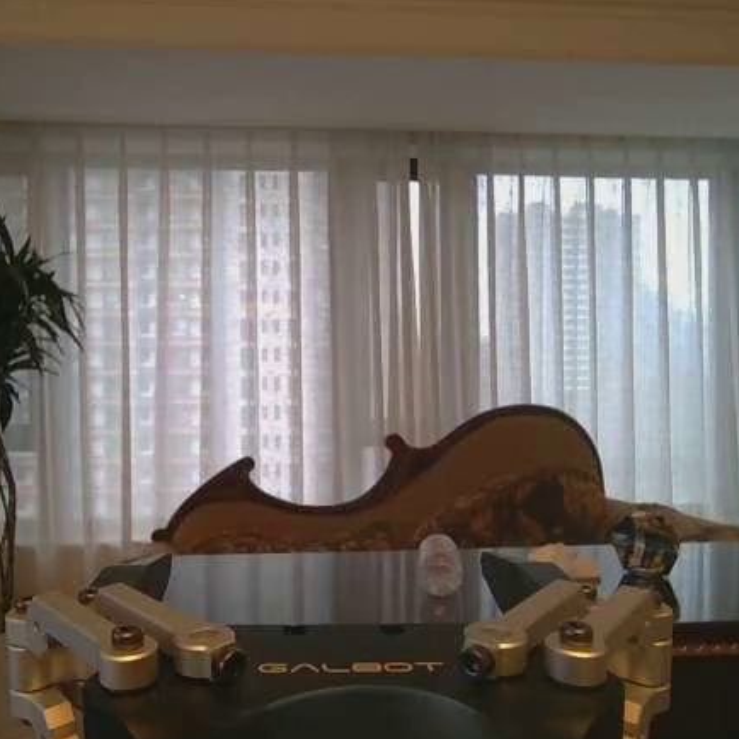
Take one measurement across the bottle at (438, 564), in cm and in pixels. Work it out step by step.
Real span ≈ 6.3 cm
Edges: (418, 564), (462, 564)
Apparent span = 462 - 418 = 44 px
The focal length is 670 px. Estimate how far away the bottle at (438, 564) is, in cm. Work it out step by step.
Depth = focal length × real span / apparent span = 670 × 6.3 / 44 = 95.9 cm
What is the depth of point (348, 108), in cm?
266.1
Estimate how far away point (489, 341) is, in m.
3.168
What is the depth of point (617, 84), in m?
2.420
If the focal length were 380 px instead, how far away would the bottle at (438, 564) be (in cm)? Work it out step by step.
Depth = focal length × real span / apparent span = 380 × 6.3 / 44 = 54.4 cm
